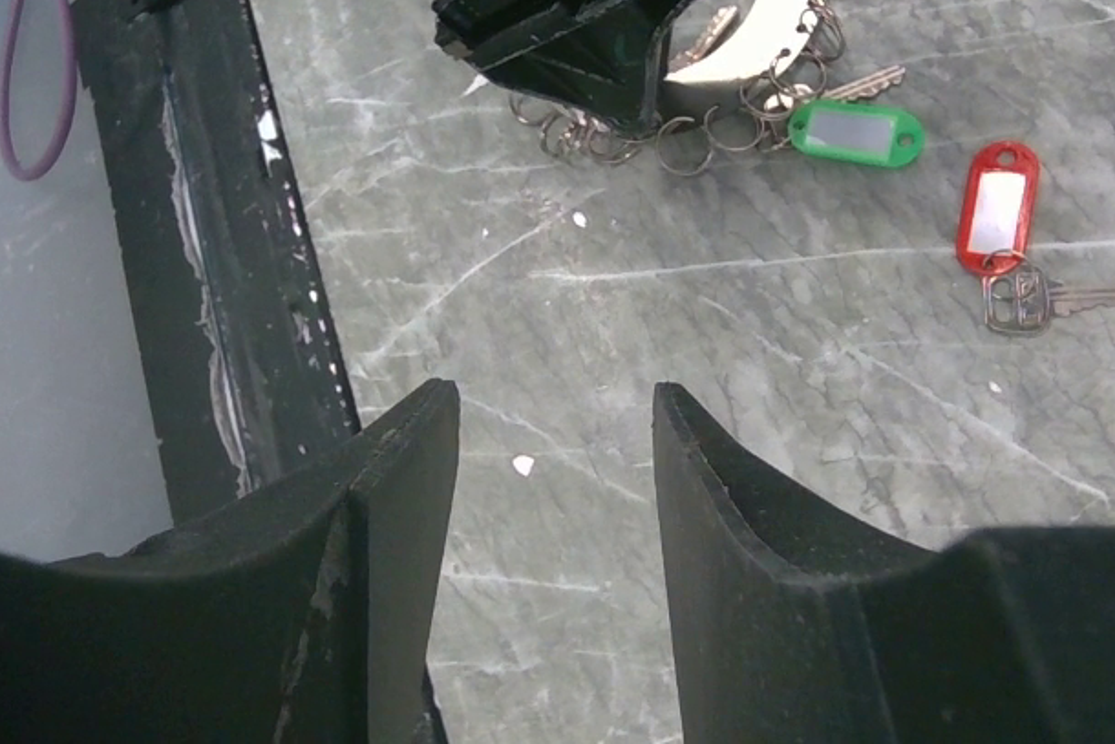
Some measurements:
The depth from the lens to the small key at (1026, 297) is 10.7 inches.
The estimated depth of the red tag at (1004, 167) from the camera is 11.0 inches.
